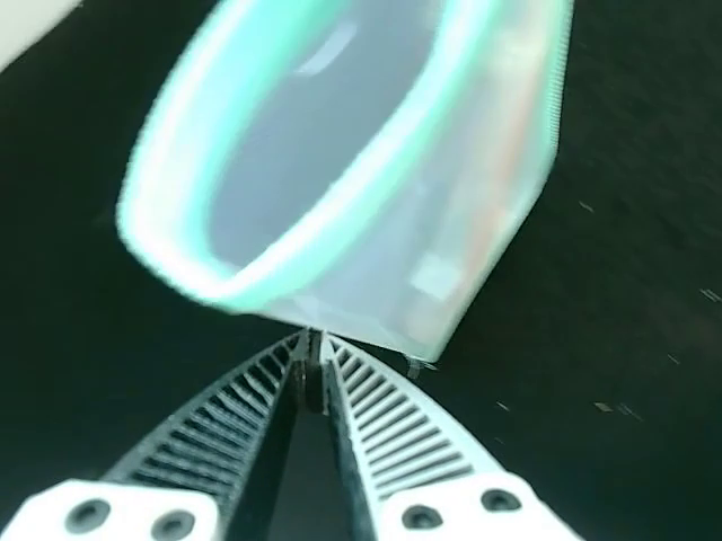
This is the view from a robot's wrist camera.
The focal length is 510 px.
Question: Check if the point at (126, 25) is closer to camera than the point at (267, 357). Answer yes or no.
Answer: No

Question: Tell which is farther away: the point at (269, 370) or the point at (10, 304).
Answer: The point at (10, 304).

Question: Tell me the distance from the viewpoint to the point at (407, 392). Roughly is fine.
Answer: 110 mm or so.

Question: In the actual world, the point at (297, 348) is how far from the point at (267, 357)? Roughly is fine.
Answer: approx 9 mm

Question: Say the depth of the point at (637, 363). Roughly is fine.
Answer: Estimated at 263 mm.

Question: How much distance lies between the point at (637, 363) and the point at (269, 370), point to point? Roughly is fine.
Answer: Around 215 mm, point to point.

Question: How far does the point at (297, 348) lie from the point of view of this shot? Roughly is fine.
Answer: The point at (297, 348) sits about 136 mm away.

